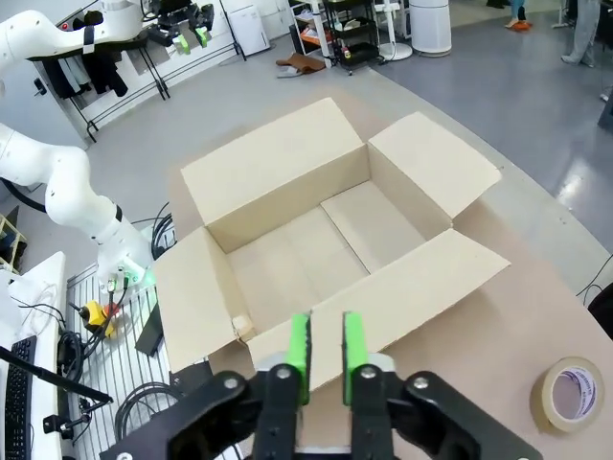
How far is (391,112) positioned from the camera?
230.6 cm

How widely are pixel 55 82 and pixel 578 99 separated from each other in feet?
16.314

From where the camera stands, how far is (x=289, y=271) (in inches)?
24.57

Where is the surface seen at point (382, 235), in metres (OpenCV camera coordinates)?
(0.141, -0.007, 0.624)

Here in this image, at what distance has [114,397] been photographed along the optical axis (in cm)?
69.5

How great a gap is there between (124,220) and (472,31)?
391.4cm

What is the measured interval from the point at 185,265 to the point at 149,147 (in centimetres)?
273.4

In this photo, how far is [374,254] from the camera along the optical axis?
60.4 centimetres

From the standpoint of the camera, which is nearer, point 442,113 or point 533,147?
point 533,147

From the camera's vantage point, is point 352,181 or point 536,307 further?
point 352,181

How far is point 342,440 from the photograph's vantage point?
0.431m

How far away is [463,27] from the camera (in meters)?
3.081

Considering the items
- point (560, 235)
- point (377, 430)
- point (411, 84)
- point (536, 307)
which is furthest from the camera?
point (411, 84)

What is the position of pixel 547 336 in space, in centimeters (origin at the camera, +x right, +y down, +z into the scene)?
(38.3, 15.6, 43.3)

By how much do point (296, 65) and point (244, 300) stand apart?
2985mm

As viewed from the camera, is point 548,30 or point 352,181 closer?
point 352,181

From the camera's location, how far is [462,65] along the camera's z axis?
2.546m

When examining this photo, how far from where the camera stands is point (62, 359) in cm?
73.6

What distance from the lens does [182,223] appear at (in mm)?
780

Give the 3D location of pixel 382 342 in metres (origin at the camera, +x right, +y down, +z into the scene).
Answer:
(0.084, 0.115, 0.361)

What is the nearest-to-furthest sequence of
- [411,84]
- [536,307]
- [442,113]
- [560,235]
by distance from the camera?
[536,307] < [560,235] < [442,113] < [411,84]

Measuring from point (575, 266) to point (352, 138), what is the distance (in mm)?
1449

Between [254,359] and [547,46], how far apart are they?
4113mm
